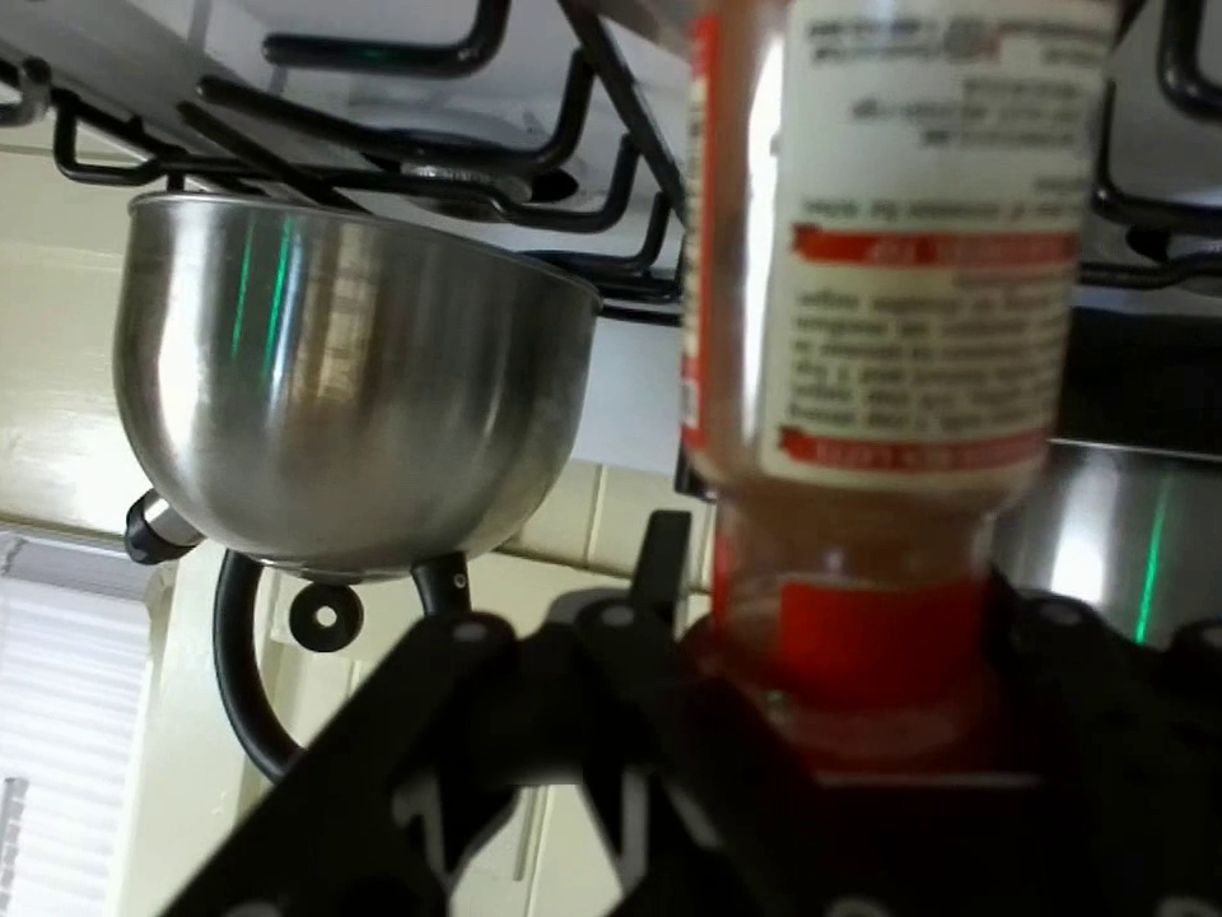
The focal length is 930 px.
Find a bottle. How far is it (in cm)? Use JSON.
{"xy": [894, 138], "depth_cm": 9.2}
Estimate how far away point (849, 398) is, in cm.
9.9
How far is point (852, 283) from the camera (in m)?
0.096
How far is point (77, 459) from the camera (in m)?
0.934
